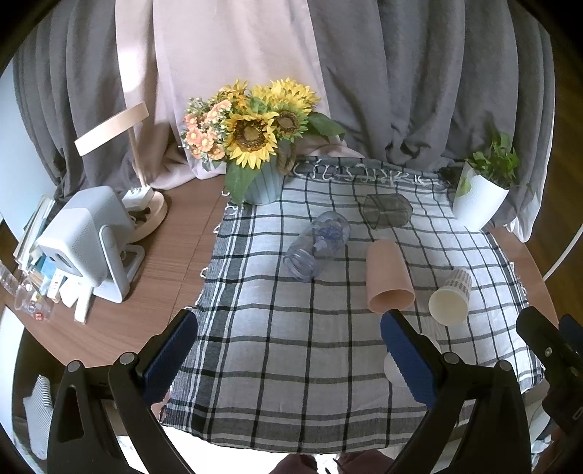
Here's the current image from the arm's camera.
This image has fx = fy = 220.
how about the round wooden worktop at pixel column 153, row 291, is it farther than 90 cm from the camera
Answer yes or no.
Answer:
No
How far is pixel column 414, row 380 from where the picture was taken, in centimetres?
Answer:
6.7 cm
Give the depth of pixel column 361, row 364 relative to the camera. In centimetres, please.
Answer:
27.1 cm
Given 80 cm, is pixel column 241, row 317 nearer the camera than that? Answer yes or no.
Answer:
Yes
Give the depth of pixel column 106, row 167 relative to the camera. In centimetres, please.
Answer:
52.7 cm
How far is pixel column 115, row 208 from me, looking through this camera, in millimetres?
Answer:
302 mm
